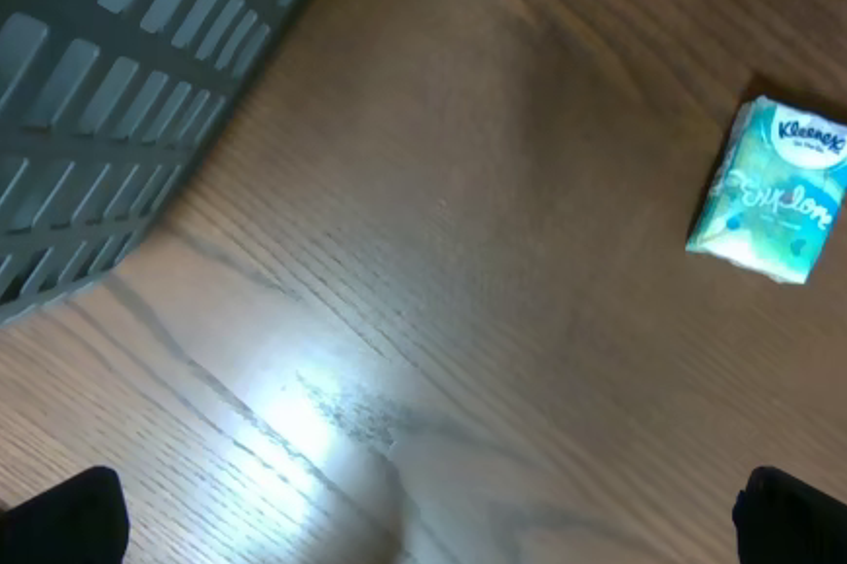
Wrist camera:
Relative to the gripper, is the teal tissue pack @ (795, 152) on the left? Format: JSON Answer: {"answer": false}
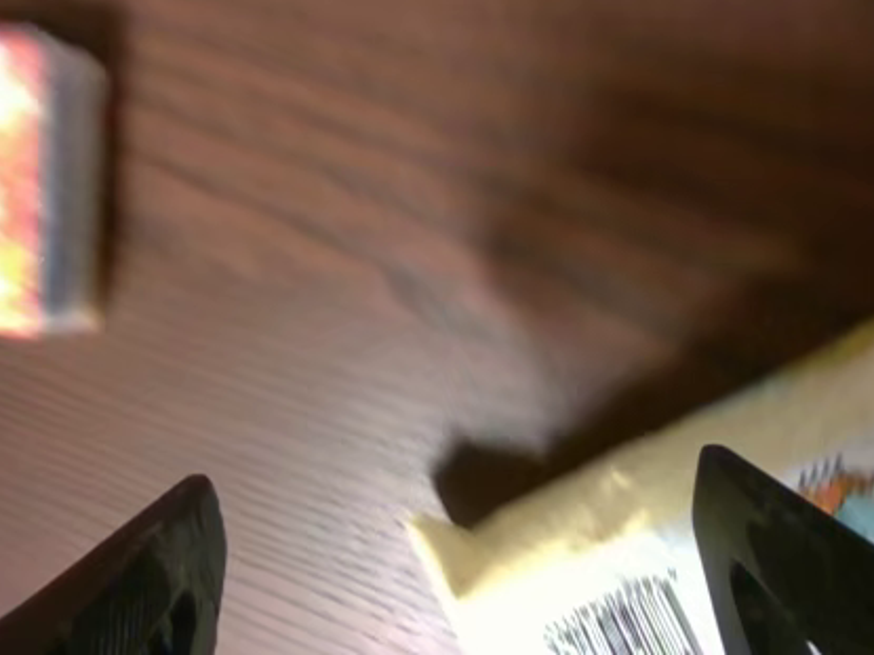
Relative to the gripper, is the barcode @ (626, 624) on the left? Format: JSON Answer: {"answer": false}
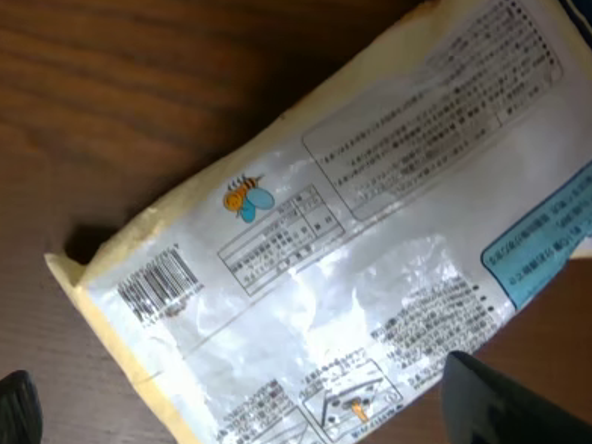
Relative to the gripper, is the barcode @ (156, 290) on the left? Format: JSON Answer: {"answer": true}
